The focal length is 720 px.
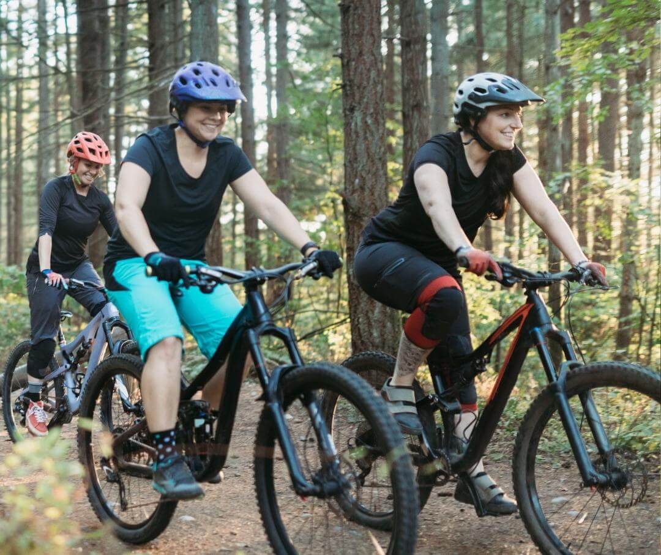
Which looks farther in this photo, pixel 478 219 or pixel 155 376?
pixel 478 219

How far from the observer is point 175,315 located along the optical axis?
3609 millimetres

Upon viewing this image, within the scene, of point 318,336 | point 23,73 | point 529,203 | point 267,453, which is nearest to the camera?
point 267,453

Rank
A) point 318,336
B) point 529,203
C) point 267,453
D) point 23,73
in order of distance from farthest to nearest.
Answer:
point 23,73, point 318,336, point 529,203, point 267,453

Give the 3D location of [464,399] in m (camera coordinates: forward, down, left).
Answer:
(4.11, 0.70, -0.77)

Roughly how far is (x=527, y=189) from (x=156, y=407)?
2.30 m

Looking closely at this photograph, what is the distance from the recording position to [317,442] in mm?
3178

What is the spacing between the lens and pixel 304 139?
42.3 ft

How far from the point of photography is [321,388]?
124 inches

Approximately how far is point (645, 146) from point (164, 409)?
17.9m

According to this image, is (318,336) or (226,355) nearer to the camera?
(226,355)

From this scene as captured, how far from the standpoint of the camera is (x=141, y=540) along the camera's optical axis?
3.91m

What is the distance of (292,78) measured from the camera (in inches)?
607

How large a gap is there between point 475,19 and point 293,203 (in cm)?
673

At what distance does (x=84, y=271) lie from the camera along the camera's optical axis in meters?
6.37

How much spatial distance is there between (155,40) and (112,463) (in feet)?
32.6

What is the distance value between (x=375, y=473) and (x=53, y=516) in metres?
1.81

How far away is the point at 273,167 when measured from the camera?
20.2 meters

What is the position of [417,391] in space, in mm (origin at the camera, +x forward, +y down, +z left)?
(4254, 677, -512)

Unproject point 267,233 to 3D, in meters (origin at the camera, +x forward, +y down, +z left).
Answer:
(16.62, -1.02, 1.46)

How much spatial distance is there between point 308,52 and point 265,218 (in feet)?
73.9

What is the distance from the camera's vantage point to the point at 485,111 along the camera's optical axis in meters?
3.81
